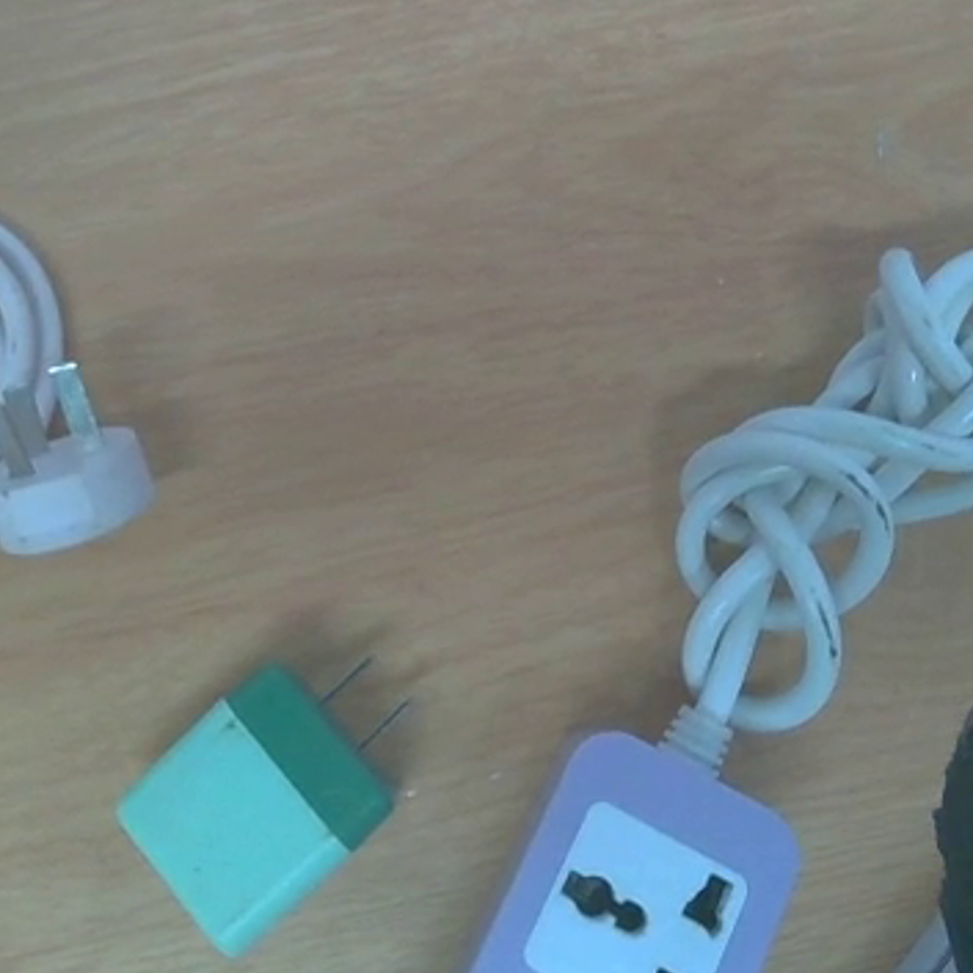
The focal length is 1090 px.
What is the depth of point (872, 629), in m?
0.251
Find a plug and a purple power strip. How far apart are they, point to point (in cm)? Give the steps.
Plug: pixel (265, 797), depth ≈ 21.7 cm
Purple power strip: pixel (635, 927), depth ≈ 20.5 cm
Difference across the image ≈ 7.5 cm
Depth difference = 21.7 - 20.5 = 1.2 cm
Distance = √(difference across the image² + depth difference²) = √(7.5² + 1.2²) = 7.6 cm
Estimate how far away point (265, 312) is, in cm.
27.9
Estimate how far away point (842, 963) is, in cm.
22.9
